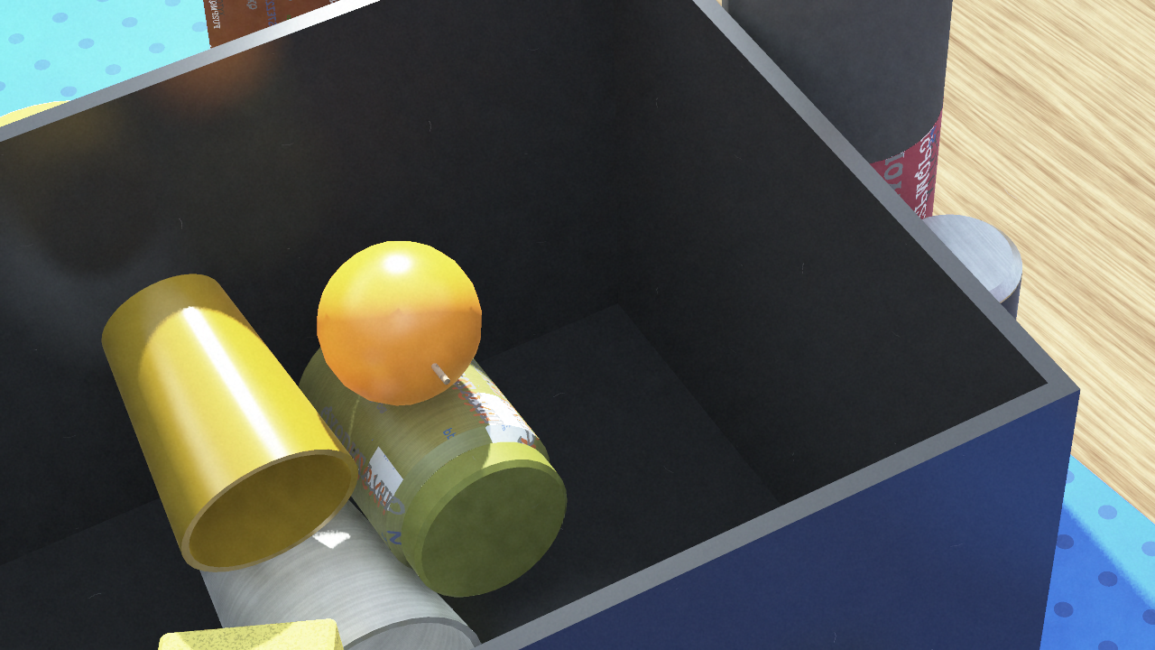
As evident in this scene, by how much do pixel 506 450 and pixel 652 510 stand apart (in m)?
0.148

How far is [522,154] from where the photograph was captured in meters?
1.175

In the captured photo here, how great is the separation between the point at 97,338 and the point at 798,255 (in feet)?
0.899

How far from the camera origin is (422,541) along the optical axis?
1048mm

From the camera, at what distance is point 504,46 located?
112.9 centimetres

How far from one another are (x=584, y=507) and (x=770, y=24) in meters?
0.234

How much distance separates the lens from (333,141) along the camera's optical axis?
1114mm

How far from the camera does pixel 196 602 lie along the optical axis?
115.9 cm

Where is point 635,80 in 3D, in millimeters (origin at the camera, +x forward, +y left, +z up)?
(1154, -23, 98)

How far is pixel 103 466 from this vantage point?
1.167 meters

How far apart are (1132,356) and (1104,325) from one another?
4.1 centimetres

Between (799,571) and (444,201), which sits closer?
(799,571)

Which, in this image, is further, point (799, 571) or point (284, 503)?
point (284, 503)

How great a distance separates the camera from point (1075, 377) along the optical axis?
2.381m

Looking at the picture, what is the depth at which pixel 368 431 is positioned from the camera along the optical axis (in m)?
1.073

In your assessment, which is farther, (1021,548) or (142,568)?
(142,568)

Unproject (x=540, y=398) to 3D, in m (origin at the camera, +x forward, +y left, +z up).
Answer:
(1.231, 0.016, -0.031)

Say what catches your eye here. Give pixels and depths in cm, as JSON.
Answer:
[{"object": "jar", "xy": [448, 478], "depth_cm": 104.5}]
